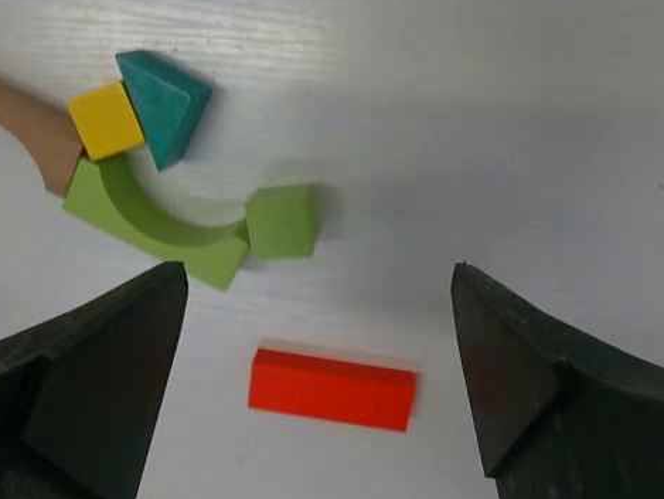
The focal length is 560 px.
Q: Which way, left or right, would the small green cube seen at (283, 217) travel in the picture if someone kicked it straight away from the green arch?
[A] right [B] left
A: [A]
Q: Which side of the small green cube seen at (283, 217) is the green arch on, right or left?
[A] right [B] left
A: [B]
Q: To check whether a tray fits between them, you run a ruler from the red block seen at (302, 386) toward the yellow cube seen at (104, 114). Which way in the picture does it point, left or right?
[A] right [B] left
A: [B]
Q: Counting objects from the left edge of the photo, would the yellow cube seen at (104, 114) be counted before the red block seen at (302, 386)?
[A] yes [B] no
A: [A]
